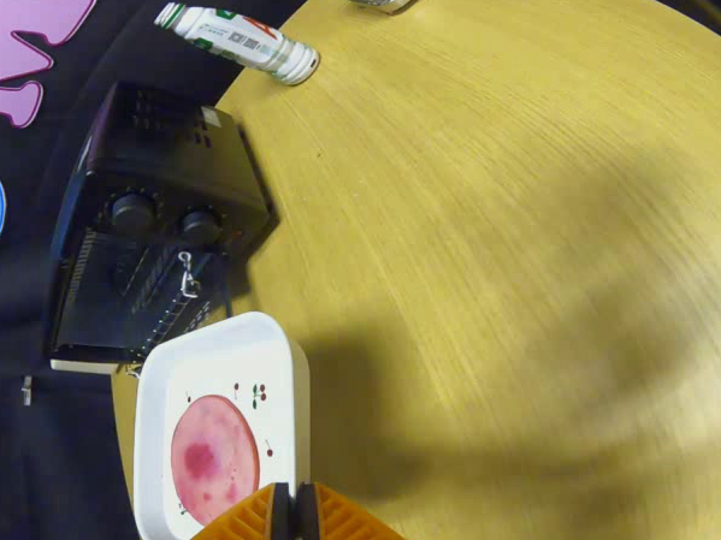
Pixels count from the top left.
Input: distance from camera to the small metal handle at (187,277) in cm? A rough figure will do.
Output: 37 centimetres.
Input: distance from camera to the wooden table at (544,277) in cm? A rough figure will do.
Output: 20 centimetres.
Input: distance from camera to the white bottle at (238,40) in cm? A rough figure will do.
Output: 34 centimetres.
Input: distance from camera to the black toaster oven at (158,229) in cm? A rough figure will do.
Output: 32 centimetres.
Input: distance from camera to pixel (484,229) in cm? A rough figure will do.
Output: 23 centimetres.
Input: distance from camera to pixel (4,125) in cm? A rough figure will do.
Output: 49 centimetres.
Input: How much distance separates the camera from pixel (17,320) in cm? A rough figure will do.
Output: 81 centimetres.
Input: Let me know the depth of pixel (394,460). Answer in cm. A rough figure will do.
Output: 23 centimetres.
